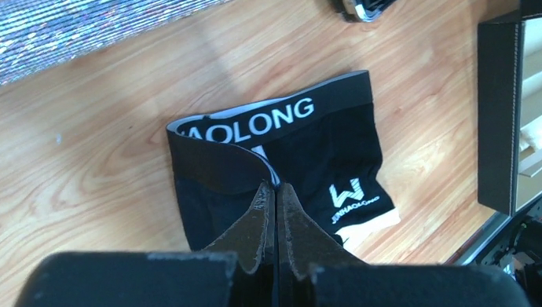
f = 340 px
depth reading for the spot at (384,184) (cm) ... 37.6
depth reading for the spot at (36,80) (cm) ... 21.0
depth reading for the spot at (171,168) (cm) ... 26.3
